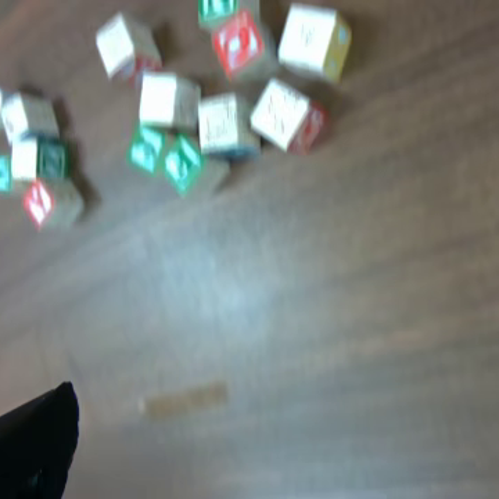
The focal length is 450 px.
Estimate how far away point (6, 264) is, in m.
0.426
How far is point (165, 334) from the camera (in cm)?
35.0
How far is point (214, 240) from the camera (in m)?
0.328
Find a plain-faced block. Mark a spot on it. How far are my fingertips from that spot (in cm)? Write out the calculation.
Where the fingertips would meet: pixel (292, 413), depth: about 9.5 cm
Plain-faced block: pixel (126, 46), depth: about 31.4 cm
Forward = object depth - fingertip depth = 31.4 - 9.5 = 21.9 cm
Right of the fingertips: about -11.7 cm
Down from the fingertips: about -17.7 cm
Distance = sqrt(forward^2 + right^2 + down^2) = sqrt(21.9^2 + (-11.7)^2 + (-17.7)^2) = 30.5 cm
